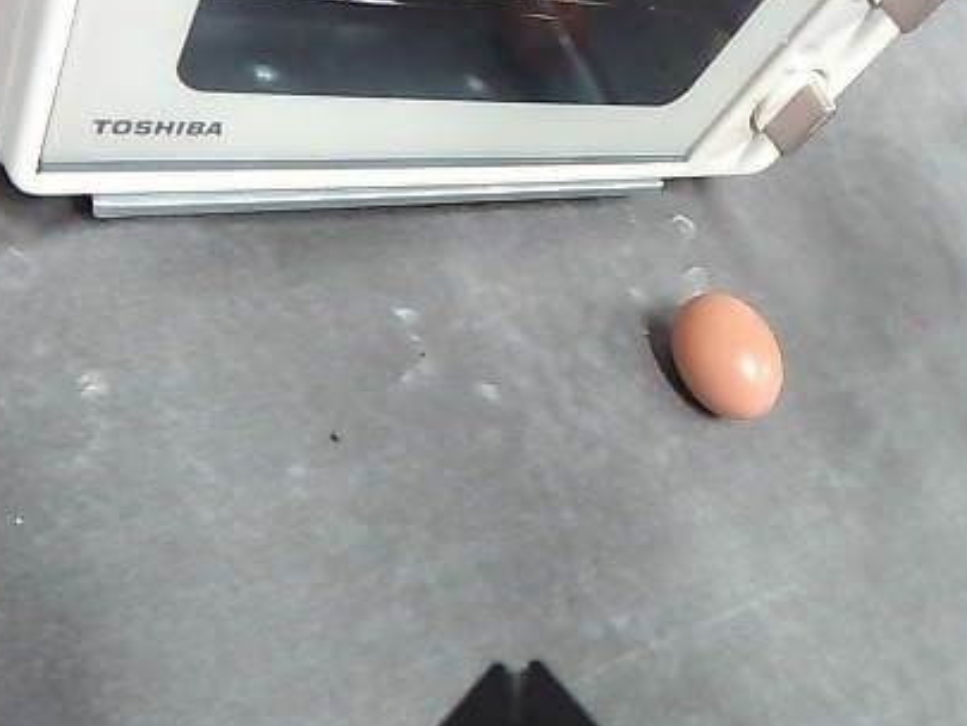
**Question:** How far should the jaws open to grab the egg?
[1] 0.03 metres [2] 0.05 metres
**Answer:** 2

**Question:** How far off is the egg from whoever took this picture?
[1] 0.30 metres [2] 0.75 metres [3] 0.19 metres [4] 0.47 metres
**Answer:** 4

